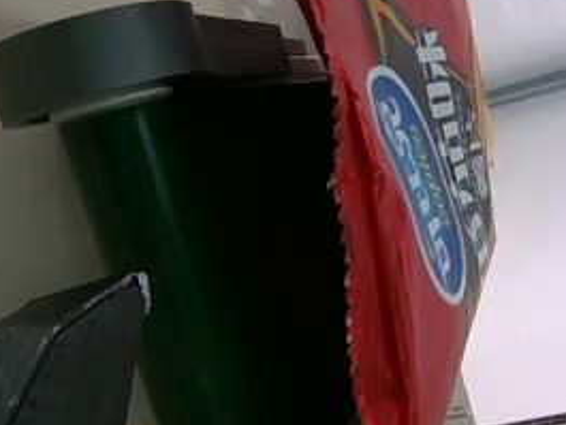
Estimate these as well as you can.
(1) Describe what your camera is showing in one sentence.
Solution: A red plastic package with a blue oval logo is held up close beside a dark green object with a black top, with a dark gripper finger at the lower left.
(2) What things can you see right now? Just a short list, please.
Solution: Red package, dark green object with black top, dark gripper finger
(3) How far apart, point to point, are pixel <97, 342> and the point at <238, 368>? Answer in a sentence.
Solution: The real-world distance between pixel <97, 342> and the point at <238, 368> is approximately 7.5 centimeters.
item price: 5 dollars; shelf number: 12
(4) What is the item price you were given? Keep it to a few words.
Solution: 5 dollars
(5) Determine the distance from the bag at <396, 109> to pixel <116, 77>. Answer in a sentence.
Solution: The segment joining the bag at <396, 109> and pixel <116, 77> has a length of 4.9 centimeters.
(6) Looking at this photo, what's the depth of the point at <238, 368>? Answer in a sentence.
Solution: From where the picture was taken, the point at <238, 368> is about 16.4 centimeters away.
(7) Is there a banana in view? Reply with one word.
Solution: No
